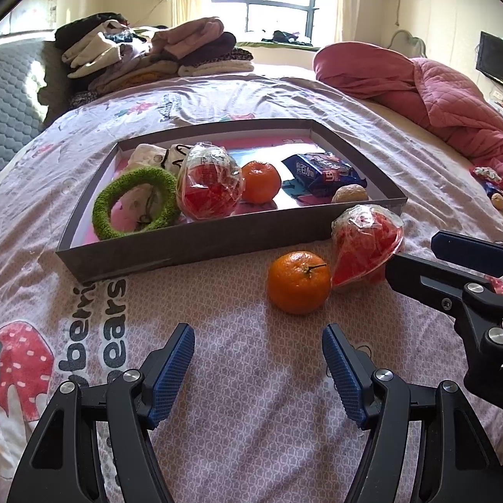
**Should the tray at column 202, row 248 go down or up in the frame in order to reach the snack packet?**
up

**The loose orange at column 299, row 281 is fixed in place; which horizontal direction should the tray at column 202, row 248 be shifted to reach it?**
right

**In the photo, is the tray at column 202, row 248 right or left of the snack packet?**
left

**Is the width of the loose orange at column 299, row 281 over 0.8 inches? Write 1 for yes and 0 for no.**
1

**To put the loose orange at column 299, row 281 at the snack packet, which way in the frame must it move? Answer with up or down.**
up

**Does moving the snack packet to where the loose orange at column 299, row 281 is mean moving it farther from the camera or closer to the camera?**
closer

